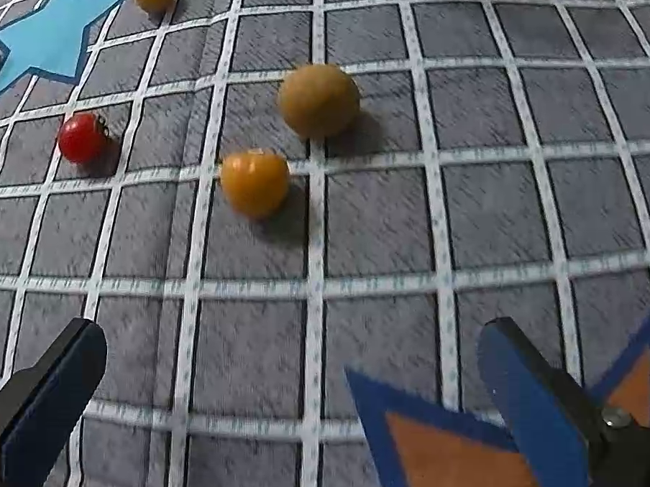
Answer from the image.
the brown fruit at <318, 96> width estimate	27 millimetres
